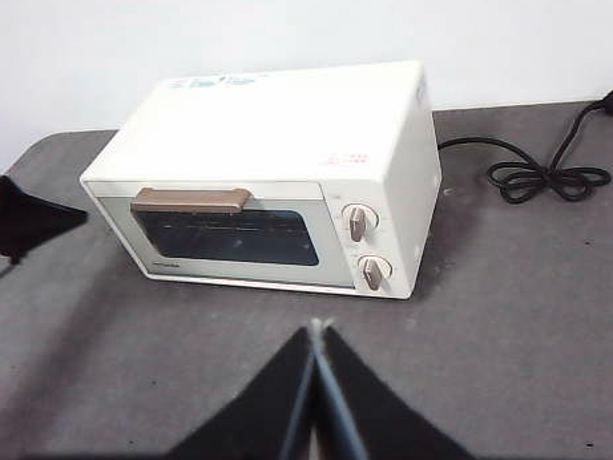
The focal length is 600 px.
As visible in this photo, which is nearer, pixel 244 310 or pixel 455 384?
pixel 455 384

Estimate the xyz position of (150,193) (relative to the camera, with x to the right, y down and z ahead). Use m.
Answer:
(-0.168, -0.040, 0.651)

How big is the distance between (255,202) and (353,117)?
13.4 cm

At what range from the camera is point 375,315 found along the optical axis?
0.689m

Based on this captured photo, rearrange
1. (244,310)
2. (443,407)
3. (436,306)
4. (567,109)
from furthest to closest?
(567,109)
(244,310)
(436,306)
(443,407)

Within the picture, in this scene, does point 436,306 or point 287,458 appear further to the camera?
point 436,306

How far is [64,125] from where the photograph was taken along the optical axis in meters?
1.174

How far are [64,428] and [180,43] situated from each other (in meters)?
0.604

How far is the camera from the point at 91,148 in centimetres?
114.6

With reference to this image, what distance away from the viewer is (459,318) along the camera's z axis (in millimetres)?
658

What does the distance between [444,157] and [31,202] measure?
542mm

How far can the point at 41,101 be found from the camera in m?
1.143

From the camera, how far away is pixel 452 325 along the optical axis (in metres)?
0.653

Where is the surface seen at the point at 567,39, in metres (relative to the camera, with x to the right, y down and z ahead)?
(0.354, -0.259, 0.809)

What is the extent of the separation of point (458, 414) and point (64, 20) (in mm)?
863

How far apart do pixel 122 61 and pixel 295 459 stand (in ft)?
3.395

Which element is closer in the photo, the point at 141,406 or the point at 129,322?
the point at 141,406

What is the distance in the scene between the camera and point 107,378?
725 mm

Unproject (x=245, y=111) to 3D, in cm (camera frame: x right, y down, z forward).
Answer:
(-7.0, -13.7, 69.0)

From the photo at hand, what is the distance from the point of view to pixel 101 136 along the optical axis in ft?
3.839

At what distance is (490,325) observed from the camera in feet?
2.105

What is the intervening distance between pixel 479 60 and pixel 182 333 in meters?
0.563

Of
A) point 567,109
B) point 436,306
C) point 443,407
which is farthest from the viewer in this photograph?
point 567,109
